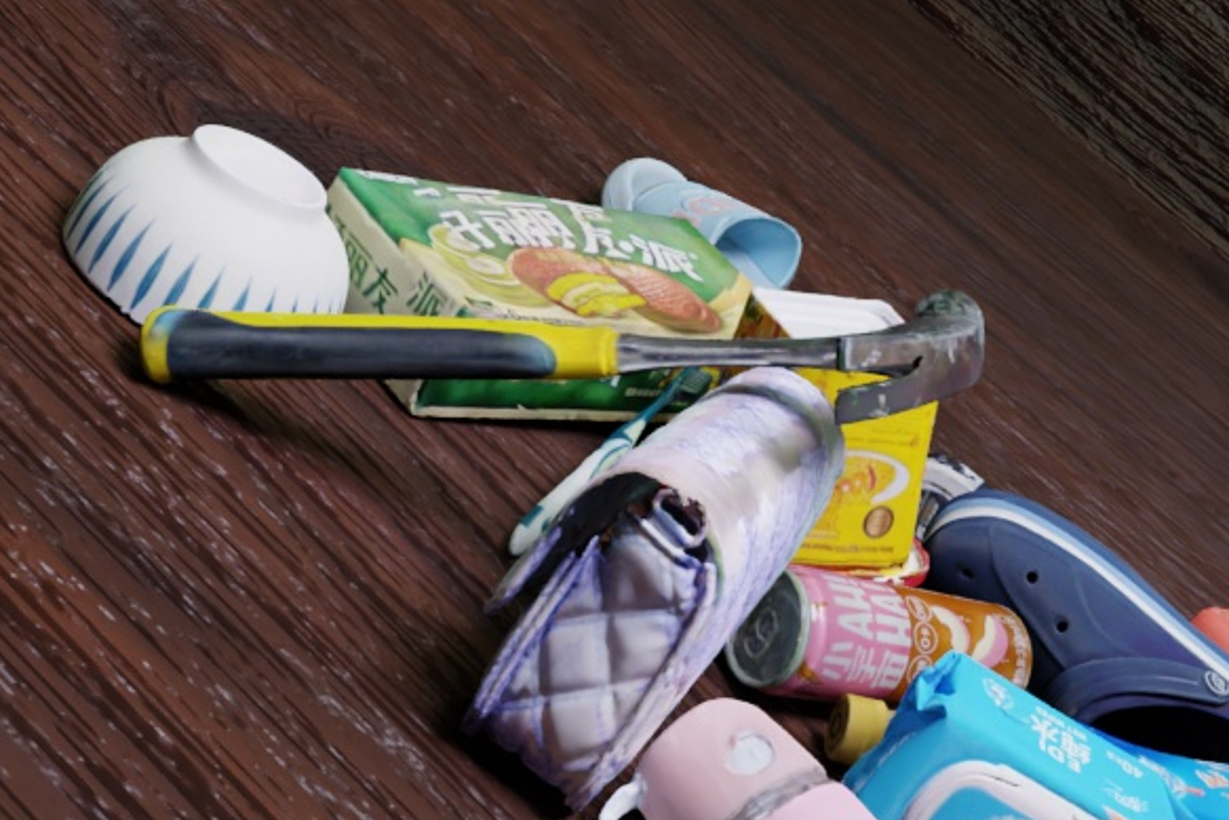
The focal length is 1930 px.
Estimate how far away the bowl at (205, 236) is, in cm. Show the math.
Opposite edges: (62, 241), (343, 243)
True size ≈ 11.9 cm
Size in pixels = √((343 - 62)² + (243 - 241)²) = 281 px
Depth = focal length · true size / size in pixels = 1930 · 11.9 / 281 = 81.7 cm
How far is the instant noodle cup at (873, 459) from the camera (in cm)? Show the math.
Opposite edges: (818, 293), (886, 574)
True size ≈ 13.6 cm
Size in pixels = √((886 - 818)² + (574 - 293)²) = 289 px
Depth = focal length · true size / size in pixels = 1930 · 13.6 / 289 = 90.8 cm
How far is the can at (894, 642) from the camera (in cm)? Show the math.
Opposite edges: (732, 636), (1032, 665)
True size ≈ 13.7 cm
Size in pixels = √((1032 - 732)² + (665 - 636)²) = 301 px
Depth = focal length · true size / size in pixels = 1930 · 13.7 / 301 = 87.8 cm
